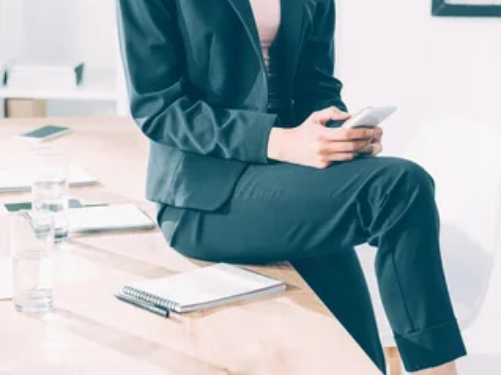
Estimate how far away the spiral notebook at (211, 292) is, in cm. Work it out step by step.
Edge pixels: (116, 295), (285, 284)
Real size: about 24.1 cm
Size in pixels = sqrt((285 - 116)^2 + (295 - 284)^2) = 169 px
Focal length: about 1130 px
Distance from the camera = focal length * real size / size in pixels = 1130 * 24.1 / 169 = 161.1 cm
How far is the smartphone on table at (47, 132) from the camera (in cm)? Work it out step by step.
Edge pixels: (19, 136), (69, 128)
Real size: about 12.4 cm
Size in pixels = sqrt((69 - 19)^2 + (136 - 128)^2) = 51 px
Distance from the camera = focal length * real size / size in pixels = 1130 * 12.4 / 51 = 274.7 cm
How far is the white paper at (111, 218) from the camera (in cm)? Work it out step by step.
Edge pixels: (68, 224), (153, 219)
Real size: about 15.1 cm
Size in pixels = sqrt((153 - 68)^2 + (224 - 219)^2) = 85 px
Distance from the camera = focal length * real size / size in pixels = 1130 * 15.1 / 85 = 200.7 cm
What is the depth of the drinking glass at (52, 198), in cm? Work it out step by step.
Edge pixels: (55, 147), (55, 238)
Real size: about 15.1 cm
Size in pixels = 238 - 147 = 91 px
Distance from the camera = focal length * real size / size in pixels = 1130 * 15.1 / 91 = 187.5 cm
